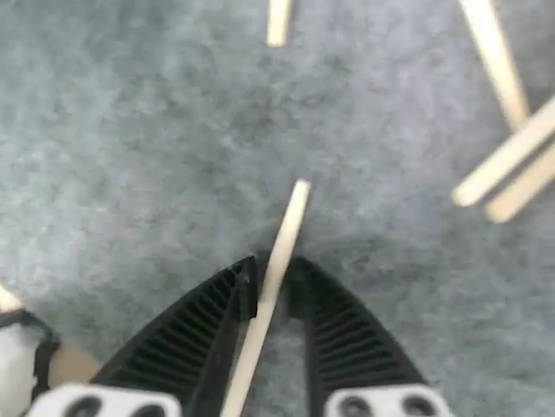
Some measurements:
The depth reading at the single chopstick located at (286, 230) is twelve centimetres.
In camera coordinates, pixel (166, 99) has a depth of eleven centimetres.
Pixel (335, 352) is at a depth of nine centimetres.
